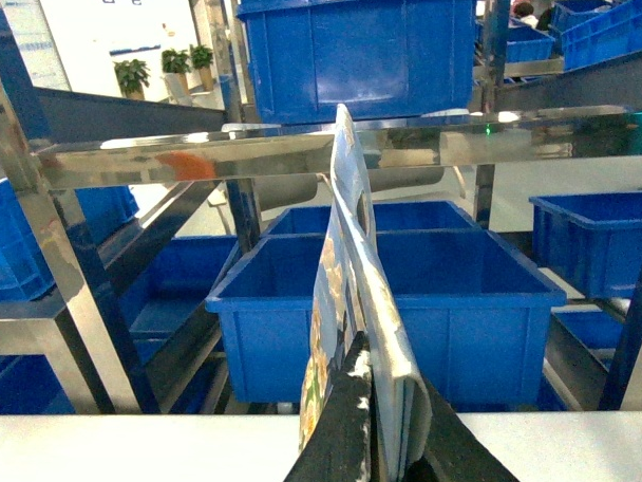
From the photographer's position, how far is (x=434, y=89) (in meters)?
0.624

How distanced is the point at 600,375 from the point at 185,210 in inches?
30.45

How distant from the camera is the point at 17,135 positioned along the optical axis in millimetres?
413

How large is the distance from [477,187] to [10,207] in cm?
94.9

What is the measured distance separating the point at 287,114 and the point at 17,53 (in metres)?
0.344

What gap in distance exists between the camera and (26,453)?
1.715ft

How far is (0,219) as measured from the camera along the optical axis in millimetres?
552

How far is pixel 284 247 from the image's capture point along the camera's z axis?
890 mm

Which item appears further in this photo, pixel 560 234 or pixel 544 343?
pixel 560 234

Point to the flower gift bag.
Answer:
(350, 295)

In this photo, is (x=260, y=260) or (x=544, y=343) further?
(x=260, y=260)

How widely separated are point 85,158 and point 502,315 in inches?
19.93

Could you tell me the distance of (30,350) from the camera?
21.54 inches

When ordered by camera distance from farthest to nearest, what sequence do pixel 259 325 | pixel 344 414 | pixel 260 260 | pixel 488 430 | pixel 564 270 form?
1. pixel 564 270
2. pixel 260 260
3. pixel 259 325
4. pixel 488 430
5. pixel 344 414

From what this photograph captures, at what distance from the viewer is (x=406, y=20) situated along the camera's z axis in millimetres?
595

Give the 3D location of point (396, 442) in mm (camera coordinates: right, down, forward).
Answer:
(13, 35, 74)

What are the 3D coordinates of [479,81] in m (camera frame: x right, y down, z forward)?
(0.382, -0.382, 1.019)

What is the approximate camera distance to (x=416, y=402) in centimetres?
7.1
